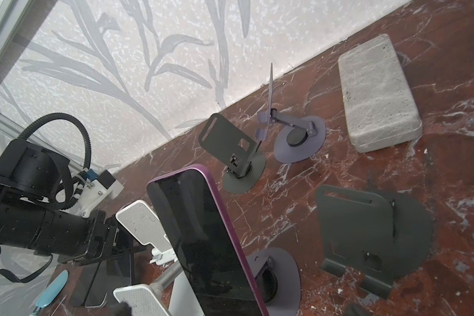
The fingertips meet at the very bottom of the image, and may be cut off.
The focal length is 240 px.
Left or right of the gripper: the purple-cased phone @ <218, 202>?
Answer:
left
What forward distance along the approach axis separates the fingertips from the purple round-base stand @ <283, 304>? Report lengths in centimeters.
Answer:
about 10.3 centimeters
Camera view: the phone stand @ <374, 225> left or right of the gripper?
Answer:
right
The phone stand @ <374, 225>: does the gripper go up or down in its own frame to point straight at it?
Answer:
down
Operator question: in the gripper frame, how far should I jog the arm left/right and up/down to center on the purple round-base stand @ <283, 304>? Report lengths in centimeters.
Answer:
right: 4.9 centimeters; down: 13.1 centimeters
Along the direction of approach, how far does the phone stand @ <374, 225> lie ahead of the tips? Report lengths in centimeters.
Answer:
about 8.2 centimeters
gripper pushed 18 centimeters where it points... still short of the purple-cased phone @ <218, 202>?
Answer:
no
